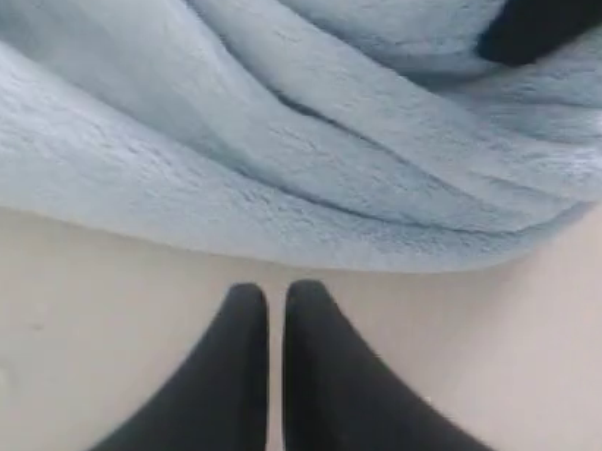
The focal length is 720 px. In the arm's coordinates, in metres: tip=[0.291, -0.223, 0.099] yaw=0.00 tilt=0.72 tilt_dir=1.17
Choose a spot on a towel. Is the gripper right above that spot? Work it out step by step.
Towel: pixel (259, 84)
Where the gripper would land: (158, 380)
Offset right in the picture ≈ 0.023 m
Offset up in the picture ≈ 0.092 m
Picture right, in the arm's axes = (cos(yaw), sin(yaw)) = (cos(0.00), sin(0.00)) = (1.000, 0.000)
Picture up, in the arm's axes = (-sin(yaw), cos(yaw)) = (0.000, 1.000)
Move = offset right × picture right + offset up × picture up = 0.023 × (1.000, 0.000) + 0.092 × (0.000, 1.000) = (0.023, 0.092) m
New position = tip + move = (0.291, -0.223) + (0.023, 0.092) = (0.314, -0.131) m
Distance to move = √(0.023² + 0.092²) = 0.095 m
Lined up (within 0.02 m)? 0.095 ≥ 0.02, so no
